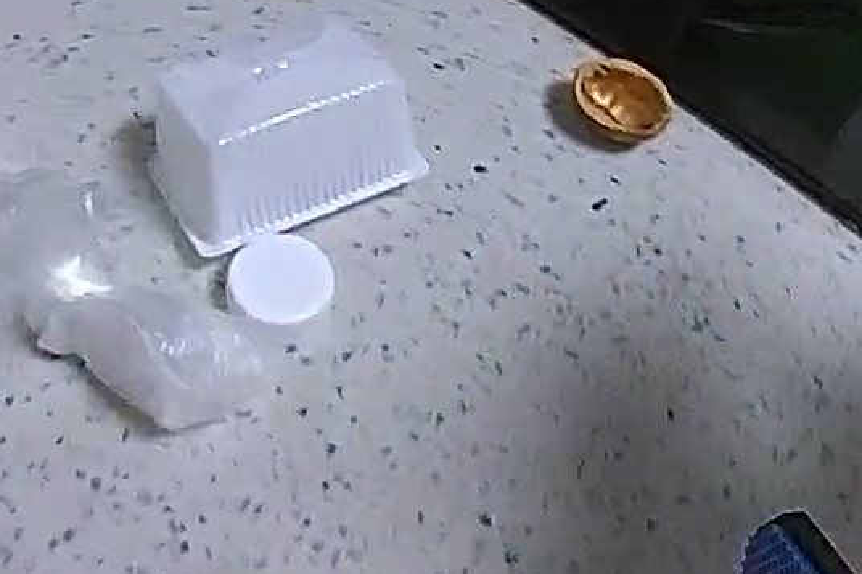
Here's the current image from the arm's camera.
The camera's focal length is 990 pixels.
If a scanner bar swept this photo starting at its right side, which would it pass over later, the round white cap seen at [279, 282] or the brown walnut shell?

the round white cap

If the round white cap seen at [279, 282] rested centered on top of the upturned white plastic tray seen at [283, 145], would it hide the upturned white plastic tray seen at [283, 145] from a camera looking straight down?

no

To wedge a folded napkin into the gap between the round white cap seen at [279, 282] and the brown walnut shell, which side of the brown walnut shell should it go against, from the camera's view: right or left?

left

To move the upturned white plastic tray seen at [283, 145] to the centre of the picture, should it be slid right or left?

right

